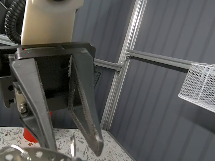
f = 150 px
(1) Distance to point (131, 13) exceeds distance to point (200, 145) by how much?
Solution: 30.6 cm.
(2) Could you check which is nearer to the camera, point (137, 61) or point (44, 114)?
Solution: Point (44, 114).
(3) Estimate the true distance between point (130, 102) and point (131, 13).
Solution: 47.1 cm.
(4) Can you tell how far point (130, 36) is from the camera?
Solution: 93.0 cm.
